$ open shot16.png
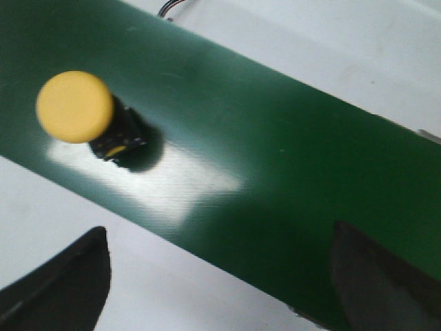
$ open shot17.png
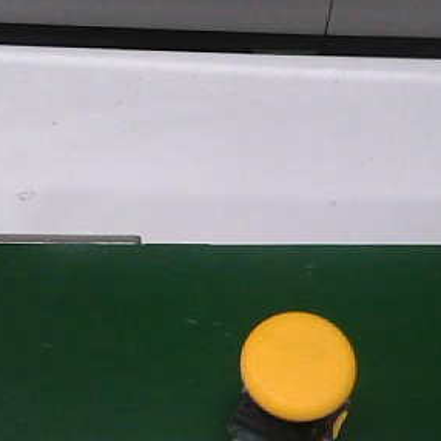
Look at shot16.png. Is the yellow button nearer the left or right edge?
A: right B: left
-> B
